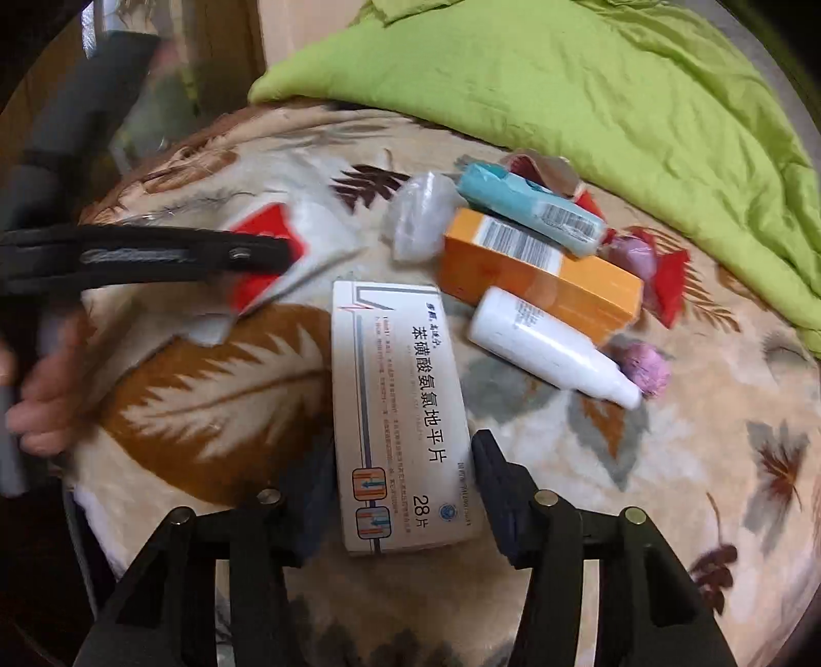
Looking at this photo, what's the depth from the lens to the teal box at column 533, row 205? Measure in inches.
4.8 in
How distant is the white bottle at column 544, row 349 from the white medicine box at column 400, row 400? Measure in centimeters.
6.8 cm
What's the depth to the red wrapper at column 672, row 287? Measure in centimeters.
13.2 cm
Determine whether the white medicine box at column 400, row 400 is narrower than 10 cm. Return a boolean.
True
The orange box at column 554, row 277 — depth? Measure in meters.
0.127 m
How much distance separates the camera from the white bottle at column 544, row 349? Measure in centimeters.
13.1 cm
